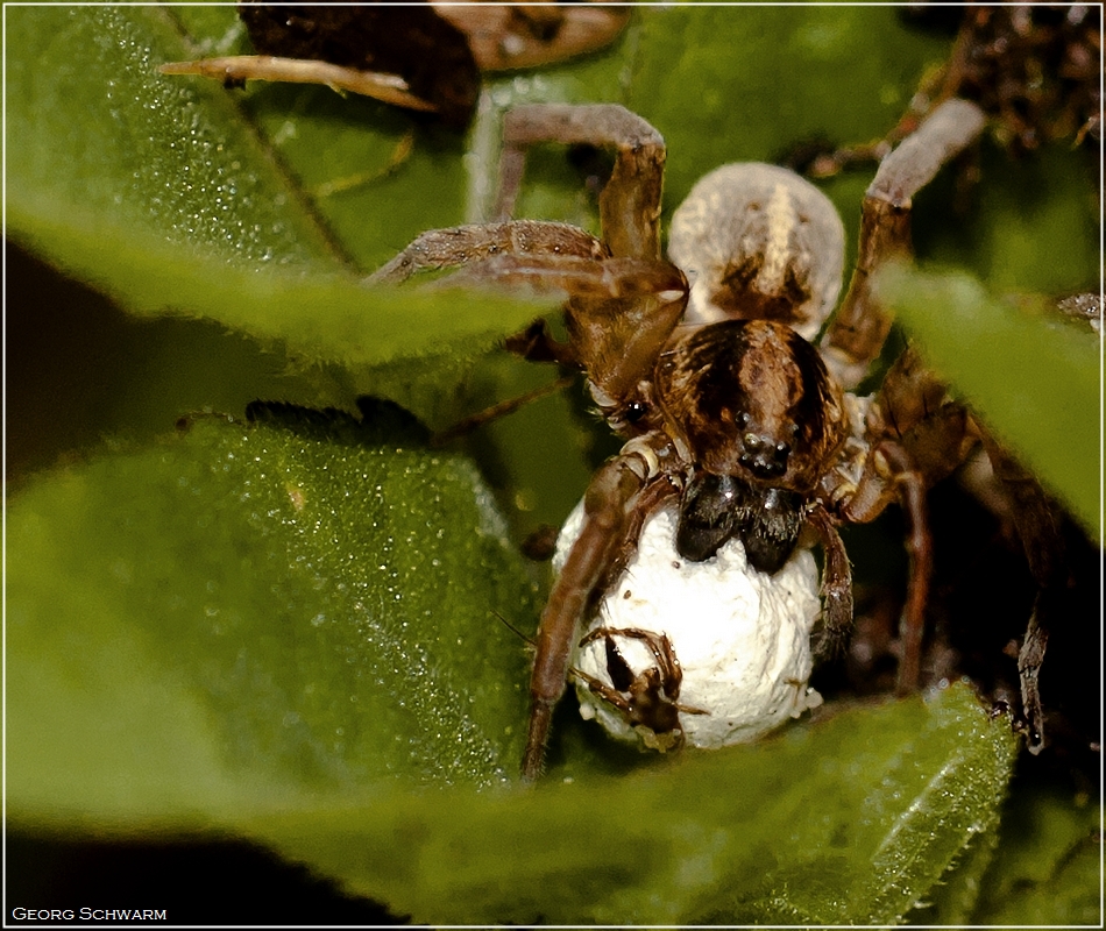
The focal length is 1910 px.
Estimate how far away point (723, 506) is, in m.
0.044
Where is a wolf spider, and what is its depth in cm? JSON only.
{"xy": [724, 364], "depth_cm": 4.7}
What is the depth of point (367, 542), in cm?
4.1
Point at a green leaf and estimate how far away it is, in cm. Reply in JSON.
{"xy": [259, 627], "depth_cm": 3.7}
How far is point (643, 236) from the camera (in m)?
0.049
